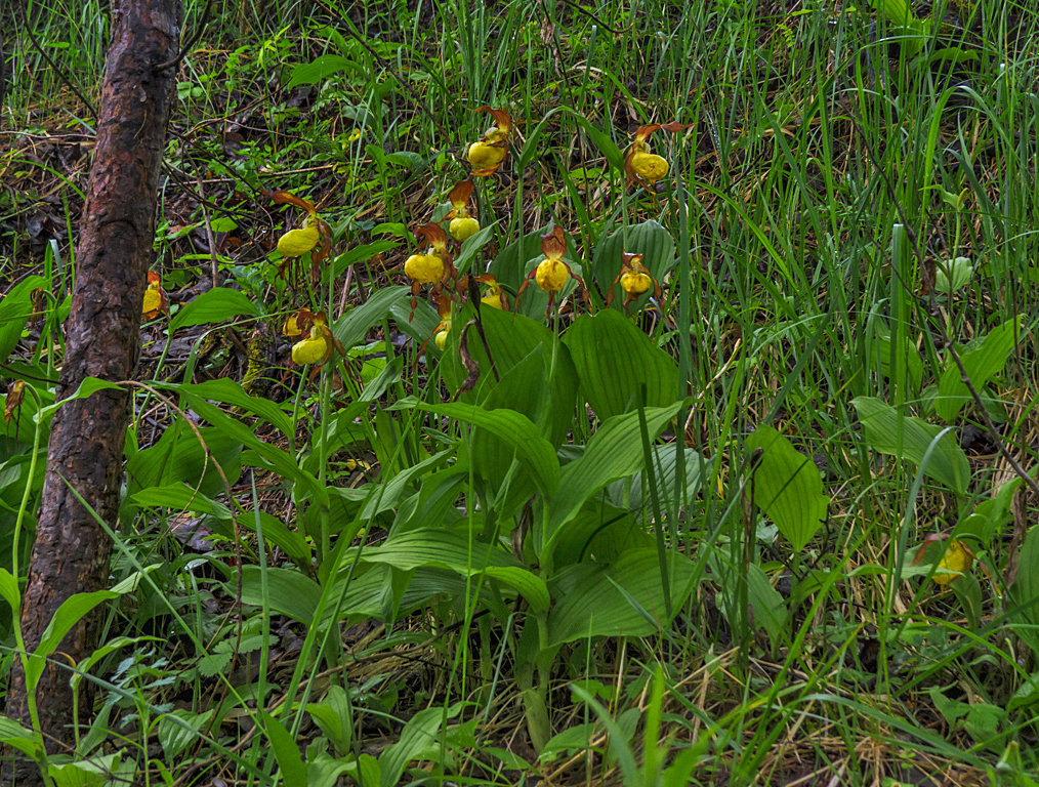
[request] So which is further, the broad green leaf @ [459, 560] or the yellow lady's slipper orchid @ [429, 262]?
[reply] I'd go with the yellow lady's slipper orchid.
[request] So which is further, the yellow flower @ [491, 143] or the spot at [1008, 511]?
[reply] I'd go with the yellow flower @ [491, 143].
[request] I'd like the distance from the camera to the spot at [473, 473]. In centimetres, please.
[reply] That's 80.1 cm.
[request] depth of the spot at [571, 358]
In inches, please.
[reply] 32.3 in from the camera.
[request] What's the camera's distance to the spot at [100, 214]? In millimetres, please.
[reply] That's 866 mm.
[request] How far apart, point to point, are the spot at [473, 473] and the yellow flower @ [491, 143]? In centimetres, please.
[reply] Looks like 32.6 cm.
